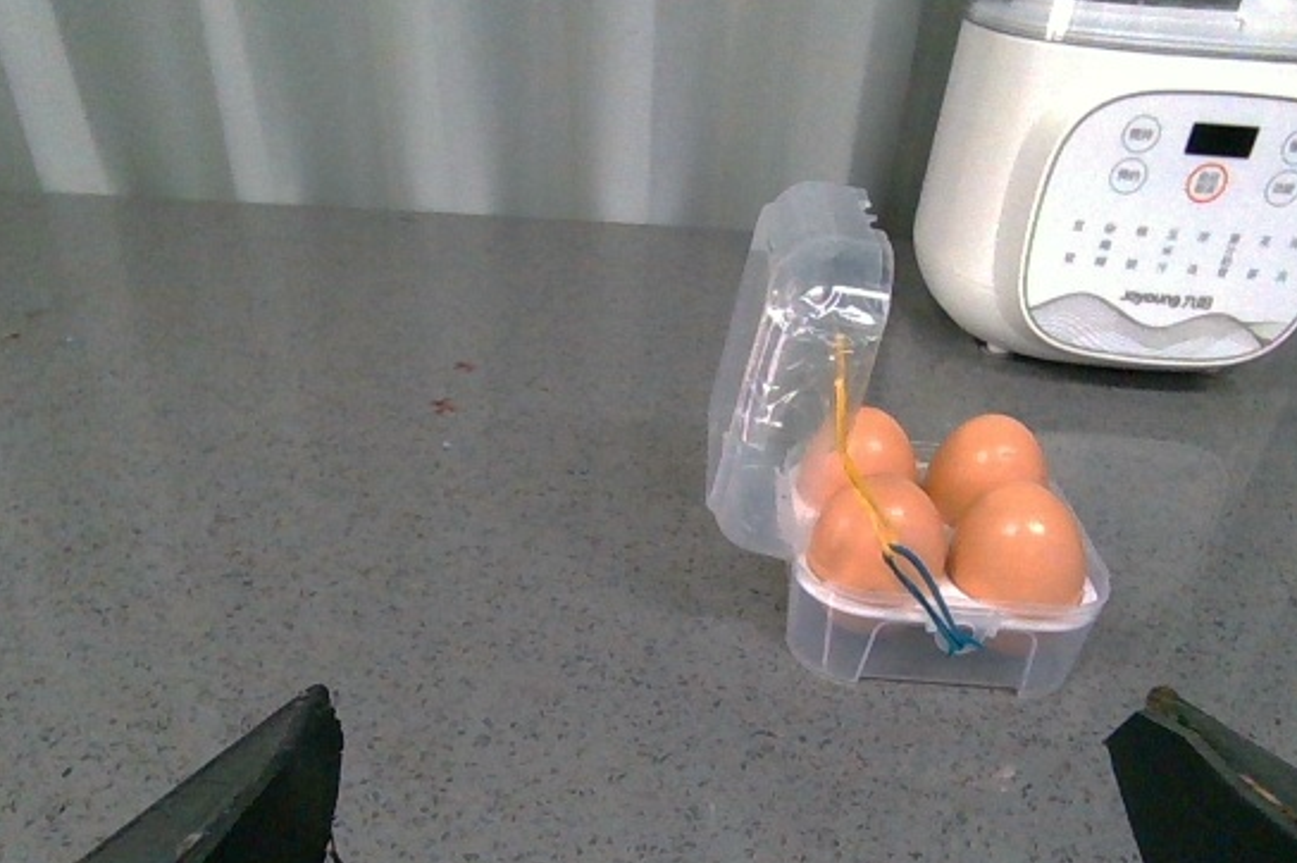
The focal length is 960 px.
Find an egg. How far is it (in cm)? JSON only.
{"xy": [1016, 544], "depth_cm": 29.0}
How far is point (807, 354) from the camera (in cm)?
25.9
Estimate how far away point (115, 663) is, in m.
0.300
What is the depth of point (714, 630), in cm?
32.7
